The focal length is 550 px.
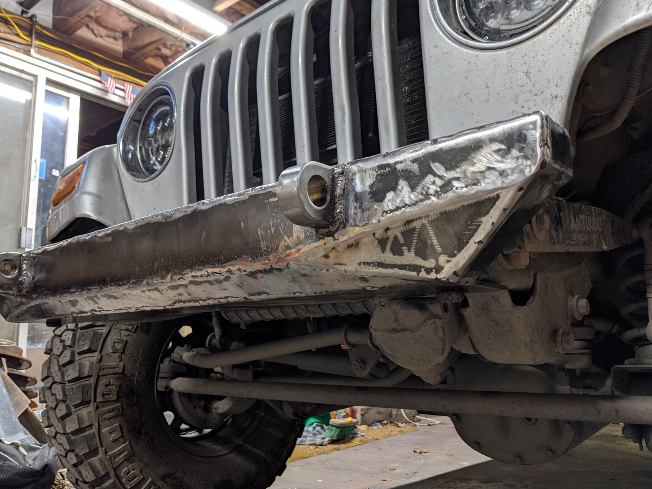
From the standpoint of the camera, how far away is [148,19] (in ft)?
18.3

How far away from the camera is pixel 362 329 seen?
1.57 m

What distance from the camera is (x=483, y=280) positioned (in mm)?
1032

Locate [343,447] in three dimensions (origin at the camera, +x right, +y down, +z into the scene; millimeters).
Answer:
(122, 1451, 3886)

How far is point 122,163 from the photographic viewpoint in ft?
6.75

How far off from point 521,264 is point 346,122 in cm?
61

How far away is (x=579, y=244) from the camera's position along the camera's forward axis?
3.75 ft

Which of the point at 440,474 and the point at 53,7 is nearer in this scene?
the point at 440,474

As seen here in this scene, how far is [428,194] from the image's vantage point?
852 millimetres

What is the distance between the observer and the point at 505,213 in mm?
802

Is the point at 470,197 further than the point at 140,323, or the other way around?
the point at 140,323

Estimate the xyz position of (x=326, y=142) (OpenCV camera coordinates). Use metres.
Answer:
(0.00, -0.30, 1.63)

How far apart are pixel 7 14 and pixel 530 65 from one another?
6028mm

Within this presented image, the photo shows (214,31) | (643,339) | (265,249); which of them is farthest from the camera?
(214,31)

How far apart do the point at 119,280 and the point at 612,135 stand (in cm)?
128

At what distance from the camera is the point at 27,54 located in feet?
18.7

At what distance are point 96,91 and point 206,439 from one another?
17.1 feet

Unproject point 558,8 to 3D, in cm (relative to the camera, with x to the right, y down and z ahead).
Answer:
(48, -48, 113)

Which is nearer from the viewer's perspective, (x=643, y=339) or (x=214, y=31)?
(x=643, y=339)

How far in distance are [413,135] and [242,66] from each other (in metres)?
0.63

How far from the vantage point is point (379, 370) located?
5.82ft

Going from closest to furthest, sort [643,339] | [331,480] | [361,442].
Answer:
[643,339] < [331,480] < [361,442]

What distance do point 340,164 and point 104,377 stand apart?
4.61 ft
